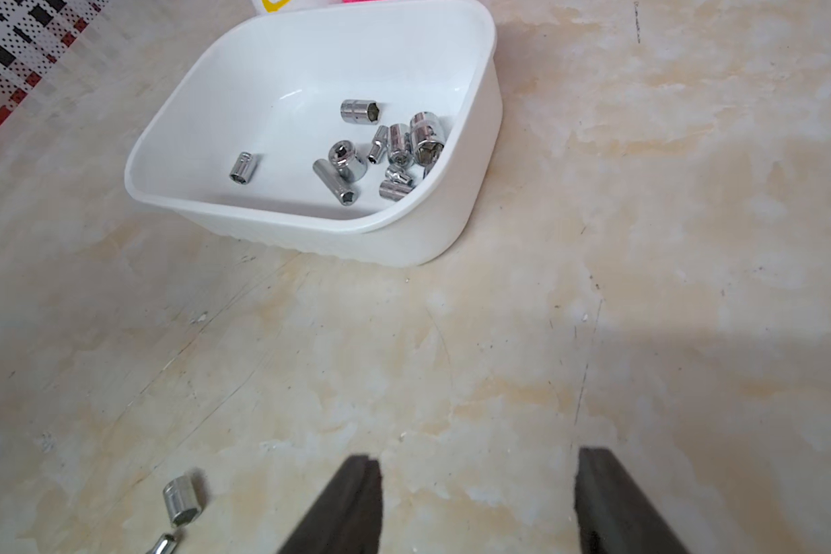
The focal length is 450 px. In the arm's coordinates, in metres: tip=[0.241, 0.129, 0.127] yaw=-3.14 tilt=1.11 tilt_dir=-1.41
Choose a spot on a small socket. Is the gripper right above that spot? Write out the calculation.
Small socket: at (322, 167)
Spot straight below the gripper: (558, 535)
Offset right in the picture ≈ -0.146 m
Offset up in the picture ≈ 0.212 m
Picture right, in the arm's axes = (cos(yaw), sin(yaw)) = (cos(-3.14), sin(-3.14)) = (-1.000, -0.002)
Picture up, in the arm's axes = (-sin(yaw), cos(yaw)) = (0.002, -1.000)
Move = offset right · picture right + offset up · picture up = -0.146 · (-1.000, -0.002) + 0.212 · (0.002, -1.000) = (0.146, -0.212) m
Goal = tip + move = (0.241, 0.129) + (0.146, -0.212) = (0.387, -0.083) m
Distance to move = √(0.146² + (-0.212)²) = 0.257 m
Lined up (within 0.02 m)? 0.257 ≥ 0.02, so no
